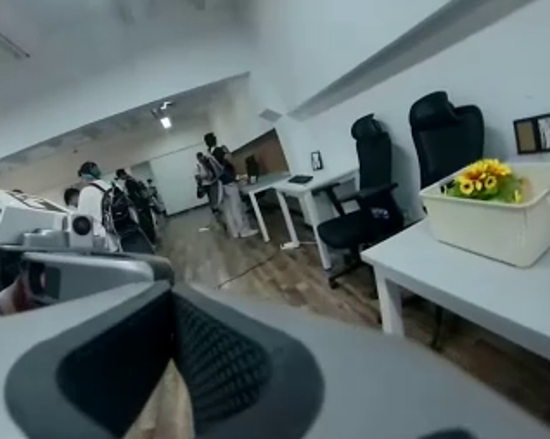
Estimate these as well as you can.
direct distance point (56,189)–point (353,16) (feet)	16.2
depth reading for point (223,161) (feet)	11.6
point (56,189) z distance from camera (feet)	11.7
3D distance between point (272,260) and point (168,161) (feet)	9.8
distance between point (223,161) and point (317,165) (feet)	4.4
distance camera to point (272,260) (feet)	9.4
